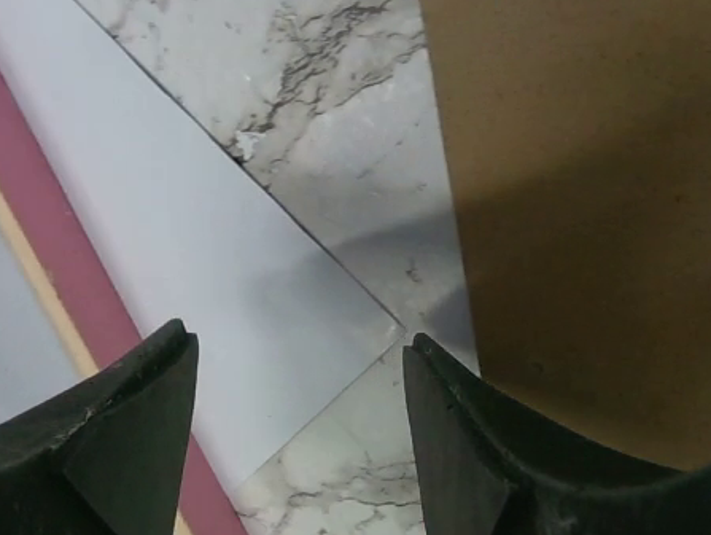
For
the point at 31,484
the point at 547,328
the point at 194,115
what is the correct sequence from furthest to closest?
1. the point at 194,115
2. the point at 547,328
3. the point at 31,484

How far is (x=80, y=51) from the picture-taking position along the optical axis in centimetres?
17.9

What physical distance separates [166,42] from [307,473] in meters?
0.139

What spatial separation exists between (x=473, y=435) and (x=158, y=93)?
130 millimetres

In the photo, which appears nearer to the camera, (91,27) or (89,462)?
(89,462)

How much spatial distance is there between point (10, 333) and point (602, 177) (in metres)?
0.263

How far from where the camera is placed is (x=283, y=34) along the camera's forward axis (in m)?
0.143

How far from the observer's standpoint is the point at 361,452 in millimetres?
187

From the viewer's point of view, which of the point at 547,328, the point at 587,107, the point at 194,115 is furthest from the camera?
the point at 194,115

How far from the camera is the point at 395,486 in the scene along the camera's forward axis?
7.32 inches

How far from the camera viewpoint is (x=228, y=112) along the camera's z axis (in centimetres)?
16.0

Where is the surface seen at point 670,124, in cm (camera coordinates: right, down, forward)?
(5.3, -2.4, 10.8)

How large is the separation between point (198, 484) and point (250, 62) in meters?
0.157

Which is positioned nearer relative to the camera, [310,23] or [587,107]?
[587,107]

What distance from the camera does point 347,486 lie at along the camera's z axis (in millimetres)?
198

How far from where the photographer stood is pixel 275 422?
7.97 inches

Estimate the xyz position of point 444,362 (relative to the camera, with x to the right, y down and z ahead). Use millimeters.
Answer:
(17, 18, 122)

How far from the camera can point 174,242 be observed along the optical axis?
192 millimetres

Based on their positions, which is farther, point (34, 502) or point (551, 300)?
point (551, 300)

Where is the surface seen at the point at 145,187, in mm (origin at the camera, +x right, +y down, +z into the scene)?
(-64, -25, 188)

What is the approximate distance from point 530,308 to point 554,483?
76mm

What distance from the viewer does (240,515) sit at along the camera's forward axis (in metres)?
0.237
